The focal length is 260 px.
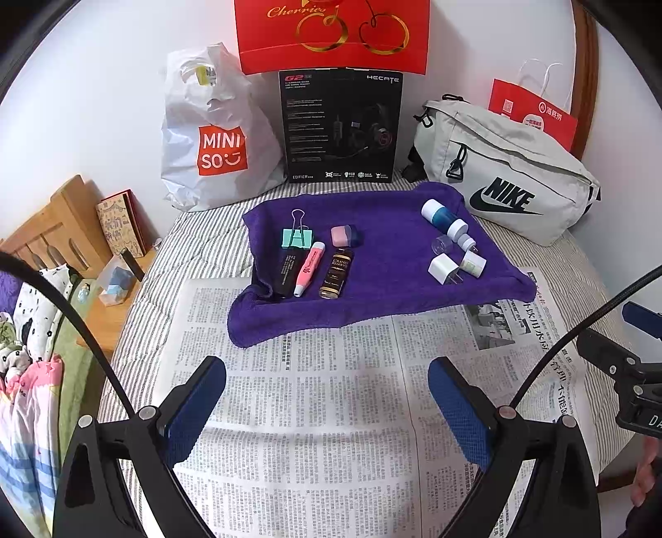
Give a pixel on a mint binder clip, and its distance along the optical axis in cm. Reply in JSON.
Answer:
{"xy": [296, 236], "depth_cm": 34.5}

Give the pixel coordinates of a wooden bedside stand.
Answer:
(103, 327)

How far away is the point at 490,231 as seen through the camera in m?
0.381

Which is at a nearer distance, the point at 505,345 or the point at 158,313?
the point at 505,345

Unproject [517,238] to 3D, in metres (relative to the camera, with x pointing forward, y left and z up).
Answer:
(0.374, -0.359, 0.092)

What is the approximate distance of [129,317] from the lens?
28.4 centimetres

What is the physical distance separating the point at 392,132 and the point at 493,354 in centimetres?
39.7

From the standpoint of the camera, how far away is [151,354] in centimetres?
25.1

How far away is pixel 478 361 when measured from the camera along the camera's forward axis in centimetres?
23.7

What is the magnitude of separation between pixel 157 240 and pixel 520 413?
36.43 inches

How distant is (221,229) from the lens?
39.7 cm

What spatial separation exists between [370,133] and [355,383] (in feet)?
1.339

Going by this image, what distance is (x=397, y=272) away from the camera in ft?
1.038

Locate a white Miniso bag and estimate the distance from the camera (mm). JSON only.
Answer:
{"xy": [211, 132], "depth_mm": 315}

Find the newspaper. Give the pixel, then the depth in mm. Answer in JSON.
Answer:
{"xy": [331, 414], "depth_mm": 212}

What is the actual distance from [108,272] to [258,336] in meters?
0.588

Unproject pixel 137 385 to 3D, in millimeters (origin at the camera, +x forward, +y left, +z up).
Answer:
(222, 224, -116)

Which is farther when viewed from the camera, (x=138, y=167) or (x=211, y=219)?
(x=138, y=167)

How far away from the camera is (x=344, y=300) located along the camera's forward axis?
0.256 m

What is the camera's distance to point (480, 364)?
0.770ft

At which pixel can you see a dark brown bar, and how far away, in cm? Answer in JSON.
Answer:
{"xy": [336, 278], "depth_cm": 30.0}

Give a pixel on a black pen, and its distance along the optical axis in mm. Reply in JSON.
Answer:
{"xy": [287, 269], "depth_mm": 310}

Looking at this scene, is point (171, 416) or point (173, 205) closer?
point (171, 416)
